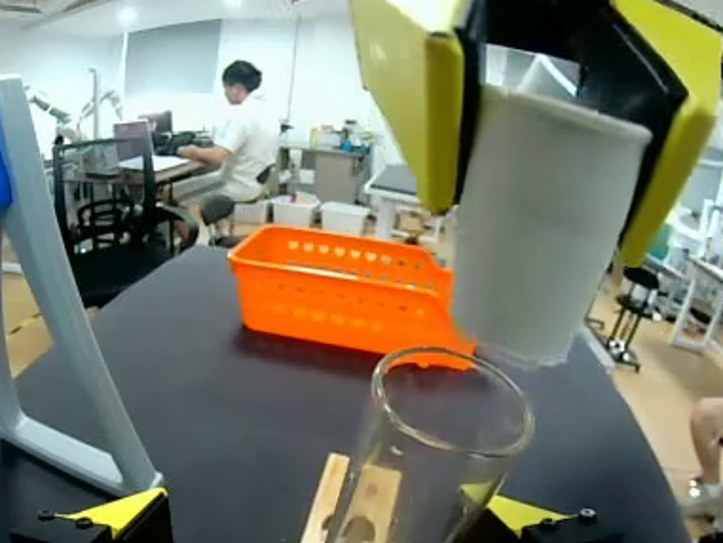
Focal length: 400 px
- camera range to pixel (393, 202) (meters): 1.76
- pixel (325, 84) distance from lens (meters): 4.78
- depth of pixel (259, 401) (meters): 0.33
